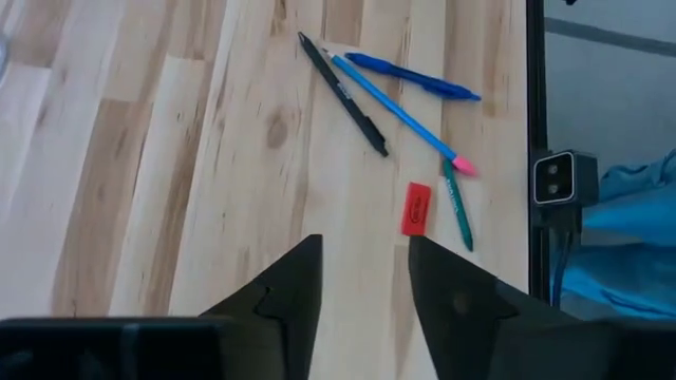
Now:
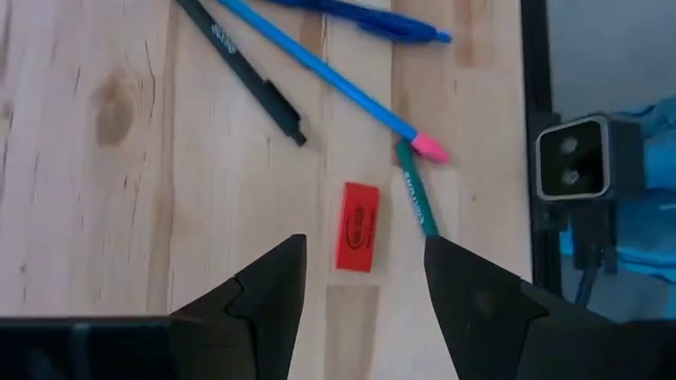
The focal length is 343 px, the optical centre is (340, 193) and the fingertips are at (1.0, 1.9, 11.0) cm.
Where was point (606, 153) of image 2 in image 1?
[573, 174]
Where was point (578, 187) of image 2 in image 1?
[556, 195]
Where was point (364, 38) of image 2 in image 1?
[425, 95]
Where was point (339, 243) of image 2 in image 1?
[404, 219]
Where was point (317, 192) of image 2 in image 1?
[392, 186]
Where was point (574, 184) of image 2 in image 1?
[554, 193]
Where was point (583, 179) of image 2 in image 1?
[560, 190]
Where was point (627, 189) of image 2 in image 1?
[586, 196]
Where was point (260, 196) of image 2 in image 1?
[358, 186]
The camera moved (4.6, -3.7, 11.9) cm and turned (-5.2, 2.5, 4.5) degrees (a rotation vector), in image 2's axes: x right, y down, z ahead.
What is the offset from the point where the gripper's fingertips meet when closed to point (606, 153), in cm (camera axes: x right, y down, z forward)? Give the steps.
Same point in image 1: (573, 174)
Lens distortion: small
Without the rotation = (573, 174) rotated by (5.2, -2.5, -4.5) degrees = (551, 126)
Disparity in x = 551 − 606 = -55 px
Pixels from centre = 551 − 340 = 211 px
Depth = (focal length × move right − pixels from centre × move ahead) ÷ disparity = (343 × 4.6 − 211 × 11.9) ÷ (-55) = (1577.8 − 2510.9) ÷ (-55) = -933.1 ÷ (-55) = 17.0 cm
Right of the camera ≈ 13.4 cm
Down from the camera ≈ -2.0 cm
From the fingertips = (right, down, depth) − fingertips = (13.4, -2.0, 17.0) − (1.0, 1.9, 11.0) = (12.4, -3.9, 6.0) cm
If I closed now, would that point be between the fingertips? no
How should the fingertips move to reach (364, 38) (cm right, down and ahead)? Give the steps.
Same point in image 1: (425, 95)
Lens distortion: small
Without the rotation = (425, 95) rotated by (5.2, -2.5, -4.5) degrees = (402, 55)
Disparity in x = 402 − 364 = 38 px
Pixels from centre = 402 − 340 = 62 px
Depth = (focal length × move right − pixels from centre × move ahead) ÷ disparity = (343 × 4.6 − 62 × 11.9) ÷ 38 = (1577.8 − 737.8) ÷ 38 = 840 ÷ 38 = 22.1 cm
Right of the camera = (x − centre x) × depth ÷ focal length = (364 − 340) × 22.1 ÷ 343 = 1.5 cm
Down from the camera = (y − centre y) × depth ÷ focal length = (38 − 193) × 22.1 ÷ 343 = -10.0 cm
From the fingertips = (right, down, depth) − fingertips = (1.5, -10.0, 22.1) − (1.0, 1.9, 11.0) = (0.5, -11.9, 11.1) cm
If I closed now, would that point be between the fingertips? no
